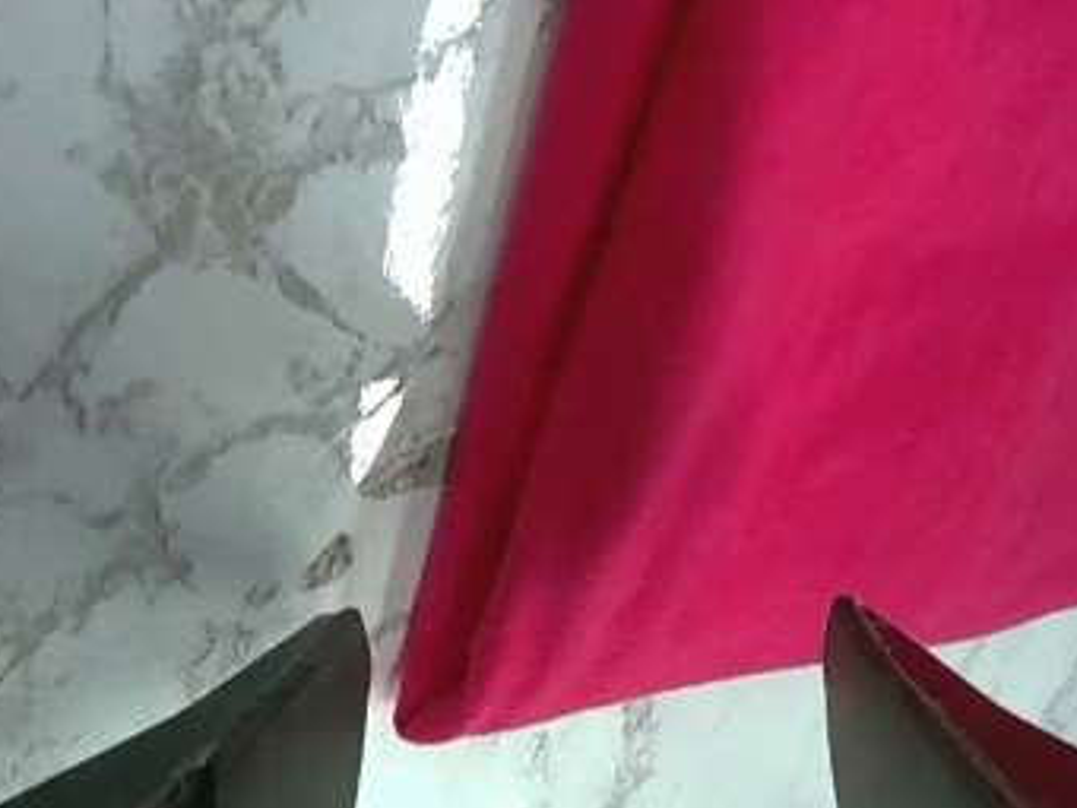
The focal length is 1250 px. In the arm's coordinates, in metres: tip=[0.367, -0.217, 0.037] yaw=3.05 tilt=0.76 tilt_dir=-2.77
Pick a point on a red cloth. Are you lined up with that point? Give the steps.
Red cloth: pixel (983, 36)
Where the gripper would land if lowered straight down: (503, 573)
Offset right in the picture ≈ 0.080 m
Offset up in the picture ≈ 0.057 m
Picture right, in the arm's axes = (cos(yaw), sin(yaw)) = (cos(3.05), sin(3.05)) = (-0.996, 0.091)
Picture up, in the arm's axes = (-sin(yaw), cos(yaw)) = (-0.091, -0.996)
Move = offset right × picture right + offset up × picture up = 0.080 × (-0.996, 0.091) + 0.057 × (-0.091, -0.996) = (-0.085, -0.049) m
New position = tip + move = (0.367, -0.217) + (-0.085, -0.049) = (0.282, -0.266) m
Length of the move = √((-0.085)² + (-0.049)²) = 0.098 m
Lined up (within 0.02 m)? 0.098 ≥ 0.02, so no
